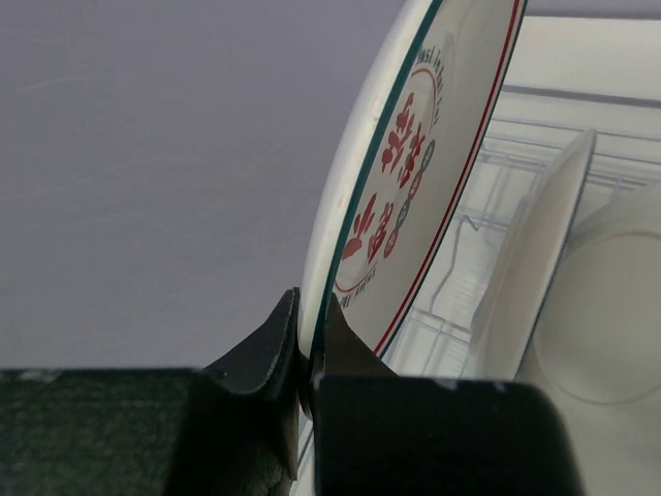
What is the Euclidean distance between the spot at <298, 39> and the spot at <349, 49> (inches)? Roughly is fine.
2 in.

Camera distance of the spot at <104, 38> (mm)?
192 mm.

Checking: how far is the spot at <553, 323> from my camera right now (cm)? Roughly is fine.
27 cm.

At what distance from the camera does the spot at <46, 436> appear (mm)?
31 mm.

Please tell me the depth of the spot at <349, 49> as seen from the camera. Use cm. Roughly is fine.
32 cm.

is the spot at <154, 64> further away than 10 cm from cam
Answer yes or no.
Yes.

